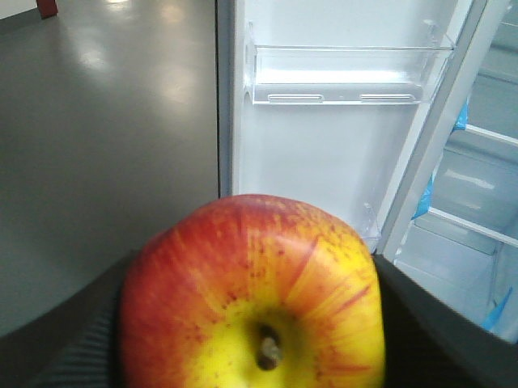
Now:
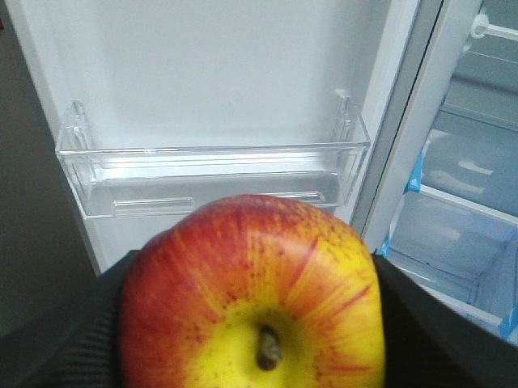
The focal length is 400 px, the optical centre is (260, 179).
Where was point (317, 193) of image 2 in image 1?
[409, 95]
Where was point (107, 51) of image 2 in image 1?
out of view
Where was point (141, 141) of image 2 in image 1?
[281, 58]
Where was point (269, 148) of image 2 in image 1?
[372, 64]
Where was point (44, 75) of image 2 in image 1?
out of view
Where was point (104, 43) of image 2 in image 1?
out of view
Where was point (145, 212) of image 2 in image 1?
[291, 102]
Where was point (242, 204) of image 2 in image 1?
moved
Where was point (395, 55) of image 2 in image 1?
out of view
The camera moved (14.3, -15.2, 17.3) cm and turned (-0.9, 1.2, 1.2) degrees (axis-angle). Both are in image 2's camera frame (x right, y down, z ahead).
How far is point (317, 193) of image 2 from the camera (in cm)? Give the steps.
In image 1: (409, 95)
Lens distortion: small
Corrected for the turn = (409, 95) rotated by (0.9, -1.2, -1.2) degrees = (398, 86)
Shift in y = 86 - 193 = -107 px
Pixels from centre = 86 - 179 = -93 px
Depth = (focal length × move down - pixels from centre × move ahead) / shift = (400 × (-15.2) - (-93) × 17.3) / (-107) = (-6080 - (-1608.9)) / (-107) = -4471.1 / (-107) = 41.8 cm
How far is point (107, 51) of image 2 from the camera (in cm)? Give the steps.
In image 1: out of view, so can't triangulate
Depth by eye ≈ 36.4 cm
